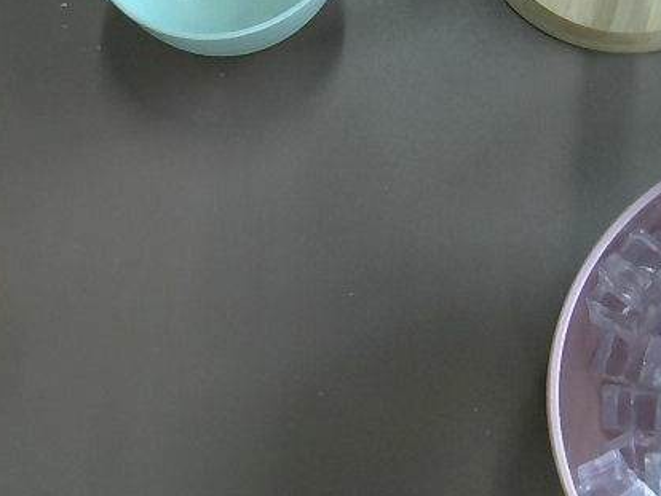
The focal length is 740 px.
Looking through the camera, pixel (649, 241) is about 30.4 cm away.
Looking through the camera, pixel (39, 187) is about 40.2 cm away.
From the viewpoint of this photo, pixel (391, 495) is 35.2 cm away.
